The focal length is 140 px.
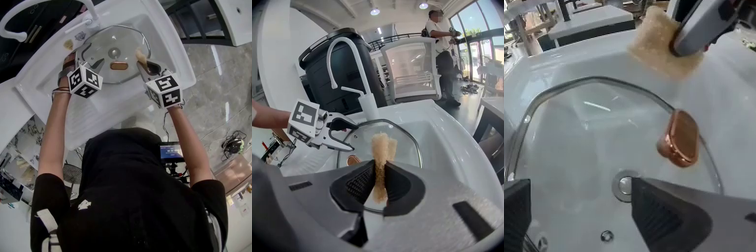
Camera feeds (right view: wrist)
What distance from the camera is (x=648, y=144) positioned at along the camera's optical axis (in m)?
0.311

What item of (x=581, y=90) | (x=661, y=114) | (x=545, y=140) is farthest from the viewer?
(x=661, y=114)

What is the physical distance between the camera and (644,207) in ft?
0.265

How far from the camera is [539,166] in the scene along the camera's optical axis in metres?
0.126

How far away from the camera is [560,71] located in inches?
9.64

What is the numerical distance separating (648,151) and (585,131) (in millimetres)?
142

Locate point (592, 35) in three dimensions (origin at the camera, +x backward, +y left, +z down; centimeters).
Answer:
(-58.9, 16.1, -43.7)

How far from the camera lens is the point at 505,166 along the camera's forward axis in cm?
9.0

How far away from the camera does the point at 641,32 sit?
0.418ft

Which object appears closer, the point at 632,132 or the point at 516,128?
the point at 516,128

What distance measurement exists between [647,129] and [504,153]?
0.275 meters

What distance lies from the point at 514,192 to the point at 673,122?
0.145 m

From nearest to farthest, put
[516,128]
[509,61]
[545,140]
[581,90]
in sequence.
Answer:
[516,128] → [545,140] → [581,90] → [509,61]

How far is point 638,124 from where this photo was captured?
333 millimetres

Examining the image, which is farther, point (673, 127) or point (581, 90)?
point (581, 90)

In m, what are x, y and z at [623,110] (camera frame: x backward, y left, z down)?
(-0.337, 0.015, -0.035)

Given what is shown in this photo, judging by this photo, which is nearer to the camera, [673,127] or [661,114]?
[673,127]

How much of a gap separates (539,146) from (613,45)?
253 mm

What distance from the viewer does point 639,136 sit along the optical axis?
1.051 ft

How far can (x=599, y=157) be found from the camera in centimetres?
28.5

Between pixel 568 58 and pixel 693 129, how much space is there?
0.263 m

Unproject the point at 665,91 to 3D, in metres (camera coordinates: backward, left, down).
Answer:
(-0.335, -0.083, -0.077)
